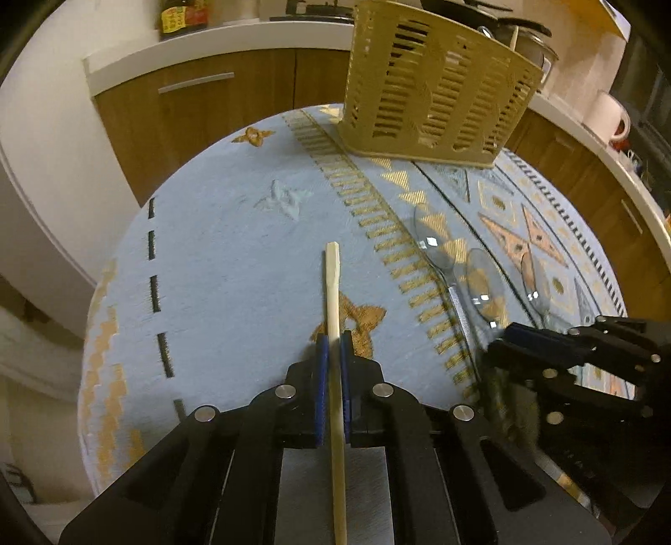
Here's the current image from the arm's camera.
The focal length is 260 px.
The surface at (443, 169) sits 8.8 inches from the camera.
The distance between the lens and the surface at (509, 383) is 5.0 inches.
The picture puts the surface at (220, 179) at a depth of 7.3 inches.
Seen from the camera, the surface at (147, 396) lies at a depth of 4.0 inches.
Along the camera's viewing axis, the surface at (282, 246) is 6.2 inches out.
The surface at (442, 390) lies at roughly 4.9 inches from the camera.
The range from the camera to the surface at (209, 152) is 8.0 inches.
